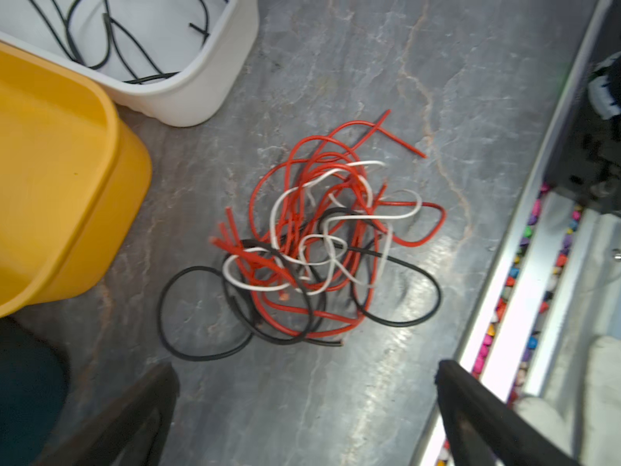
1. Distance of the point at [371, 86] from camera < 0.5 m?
yes
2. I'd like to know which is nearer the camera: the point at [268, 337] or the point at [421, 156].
the point at [268, 337]
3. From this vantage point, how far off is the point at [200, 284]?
~0.216 m
